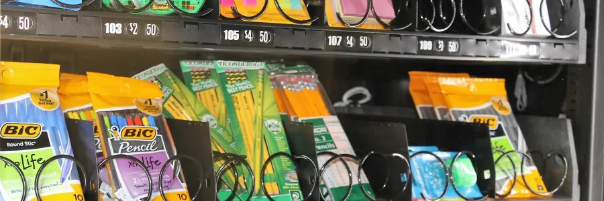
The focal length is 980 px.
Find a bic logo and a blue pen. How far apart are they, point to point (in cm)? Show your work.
Bic logo: at (138, 133), depth: about 131.7 cm
Blue pen: at (64, 144), depth: about 126.0 cm
Offset across the image: about 8.6 cm
Depth offset = 131.7 - 126.0 = 5.7 cm
Straight-line distance = sqrt(offset across the image^2 + depth offset^2) = sqrt(8.6^2 + 5.7^2) = 10.3 cm
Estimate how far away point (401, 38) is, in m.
1.38
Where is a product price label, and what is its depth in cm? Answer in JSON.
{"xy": [131, 29], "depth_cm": 124.6}
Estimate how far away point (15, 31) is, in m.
1.20
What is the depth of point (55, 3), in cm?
120.6
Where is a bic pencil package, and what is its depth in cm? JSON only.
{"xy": [429, 94], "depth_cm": 161.2}
